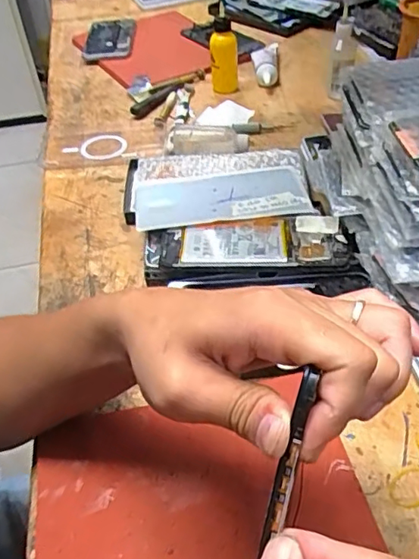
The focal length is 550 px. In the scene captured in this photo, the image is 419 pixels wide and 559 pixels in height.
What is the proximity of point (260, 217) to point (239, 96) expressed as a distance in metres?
0.30

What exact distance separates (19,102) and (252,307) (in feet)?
6.16

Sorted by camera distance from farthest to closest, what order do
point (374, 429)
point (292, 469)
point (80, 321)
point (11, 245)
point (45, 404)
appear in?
point (11, 245)
point (374, 429)
point (45, 404)
point (80, 321)
point (292, 469)

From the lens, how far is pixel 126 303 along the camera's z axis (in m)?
0.28

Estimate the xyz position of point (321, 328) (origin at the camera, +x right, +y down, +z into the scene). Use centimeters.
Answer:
(4.5, 2.0, 21.8)

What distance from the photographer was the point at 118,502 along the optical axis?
0.34 metres

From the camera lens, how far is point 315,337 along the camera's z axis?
213mm

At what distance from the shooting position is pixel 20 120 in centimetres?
193.1

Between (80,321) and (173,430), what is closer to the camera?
(80,321)

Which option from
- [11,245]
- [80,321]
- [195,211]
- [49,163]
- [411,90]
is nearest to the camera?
[80,321]

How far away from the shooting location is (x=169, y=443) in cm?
37.5

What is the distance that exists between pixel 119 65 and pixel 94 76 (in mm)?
39

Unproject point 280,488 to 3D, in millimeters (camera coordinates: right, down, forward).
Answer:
(29, 84, 215)

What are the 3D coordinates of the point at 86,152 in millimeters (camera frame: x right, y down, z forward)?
(-142, -147, 658)

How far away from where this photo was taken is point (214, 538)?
0.32m

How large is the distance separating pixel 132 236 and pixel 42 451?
24.0cm

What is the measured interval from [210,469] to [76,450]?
9.5 cm

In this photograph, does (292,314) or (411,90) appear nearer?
(292,314)

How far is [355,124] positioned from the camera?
0.45 m

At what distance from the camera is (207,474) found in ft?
1.16

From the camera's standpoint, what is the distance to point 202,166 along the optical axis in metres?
0.58

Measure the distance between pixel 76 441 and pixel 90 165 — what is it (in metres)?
0.35

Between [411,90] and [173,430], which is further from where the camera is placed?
[411,90]
